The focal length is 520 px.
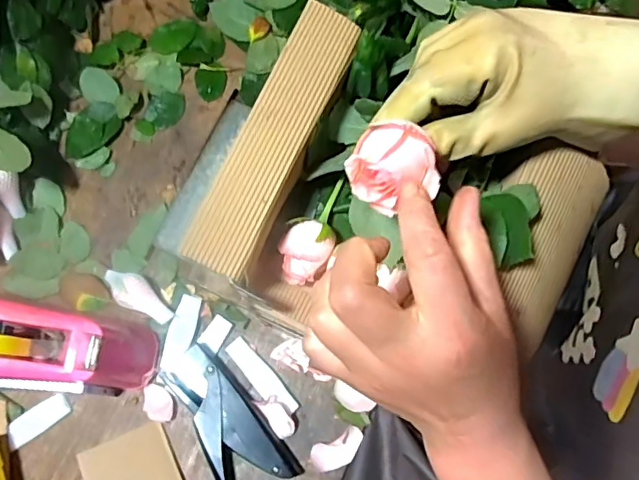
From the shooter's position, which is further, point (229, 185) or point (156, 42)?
point (156, 42)

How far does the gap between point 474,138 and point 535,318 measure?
14.9 centimetres

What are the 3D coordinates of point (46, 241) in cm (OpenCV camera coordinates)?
(-28.4, 0.2, 53.2)

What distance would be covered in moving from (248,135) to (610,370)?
25.6 centimetres

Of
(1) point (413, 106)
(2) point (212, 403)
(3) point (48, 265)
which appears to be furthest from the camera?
(3) point (48, 265)

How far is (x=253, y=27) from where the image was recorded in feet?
1.95

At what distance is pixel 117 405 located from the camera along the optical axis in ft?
1.62

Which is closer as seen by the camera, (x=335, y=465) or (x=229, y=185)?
(x=229, y=185)

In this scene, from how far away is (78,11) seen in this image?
22.68 inches

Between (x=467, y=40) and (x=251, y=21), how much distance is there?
14.20 inches

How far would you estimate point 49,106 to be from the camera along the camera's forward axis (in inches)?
21.08

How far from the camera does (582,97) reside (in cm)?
31.7

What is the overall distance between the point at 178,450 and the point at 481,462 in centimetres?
31.6

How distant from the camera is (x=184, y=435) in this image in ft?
1.60

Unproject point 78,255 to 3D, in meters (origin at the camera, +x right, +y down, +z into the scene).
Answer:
(-0.248, 0.016, 0.526)

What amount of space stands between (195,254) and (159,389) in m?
0.22

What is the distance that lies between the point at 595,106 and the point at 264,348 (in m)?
0.34

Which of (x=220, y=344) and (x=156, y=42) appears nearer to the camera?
(x=220, y=344)

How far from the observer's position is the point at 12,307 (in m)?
0.44

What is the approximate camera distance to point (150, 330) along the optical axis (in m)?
0.51

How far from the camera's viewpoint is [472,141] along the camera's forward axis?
31.6cm

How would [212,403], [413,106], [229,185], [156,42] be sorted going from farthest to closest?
1. [156,42]
2. [212,403]
3. [229,185]
4. [413,106]

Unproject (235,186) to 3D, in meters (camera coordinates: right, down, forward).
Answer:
(-0.058, -0.036, 0.355)
